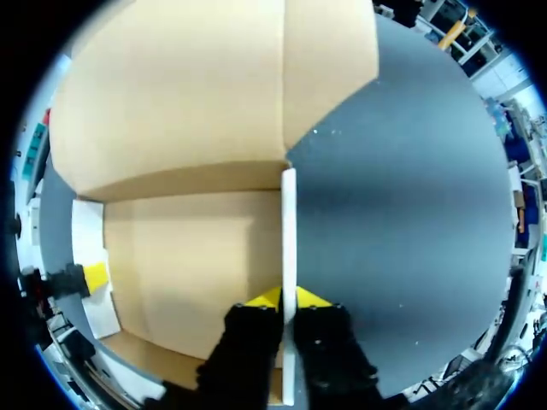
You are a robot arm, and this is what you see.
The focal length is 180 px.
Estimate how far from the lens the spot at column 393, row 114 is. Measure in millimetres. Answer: 122 millimetres
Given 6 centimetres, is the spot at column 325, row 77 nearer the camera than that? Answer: no
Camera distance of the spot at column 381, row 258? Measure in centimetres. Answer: 11.6 centimetres
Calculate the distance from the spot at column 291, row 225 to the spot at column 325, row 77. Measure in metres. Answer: 0.141 metres
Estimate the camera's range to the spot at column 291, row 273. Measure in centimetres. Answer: 8.0 centimetres
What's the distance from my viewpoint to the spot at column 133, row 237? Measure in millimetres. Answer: 109 millimetres
